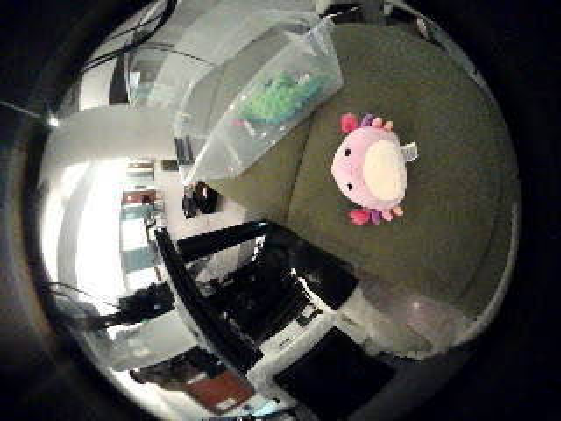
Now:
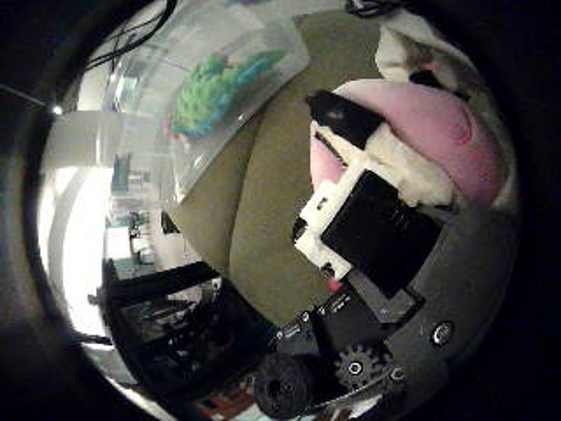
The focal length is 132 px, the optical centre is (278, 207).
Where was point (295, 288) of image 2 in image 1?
[338, 209]
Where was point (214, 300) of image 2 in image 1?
[254, 259]
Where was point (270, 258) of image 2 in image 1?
[323, 194]
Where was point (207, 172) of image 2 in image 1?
[270, 148]
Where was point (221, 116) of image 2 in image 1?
[292, 113]
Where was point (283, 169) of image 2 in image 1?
[329, 145]
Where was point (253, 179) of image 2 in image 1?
[310, 151]
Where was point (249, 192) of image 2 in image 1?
[308, 158]
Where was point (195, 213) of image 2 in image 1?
[256, 178]
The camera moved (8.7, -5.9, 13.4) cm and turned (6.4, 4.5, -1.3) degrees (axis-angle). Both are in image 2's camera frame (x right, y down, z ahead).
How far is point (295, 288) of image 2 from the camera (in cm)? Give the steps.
Match in image 1: (338, 209)
Lens distortion: too large to triangulate
Depth ≈ 14.0 cm
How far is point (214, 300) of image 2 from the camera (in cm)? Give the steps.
Match in image 1: (254, 259)
Lens distortion: too large to triangulate
Depth ≈ 41.7 cm
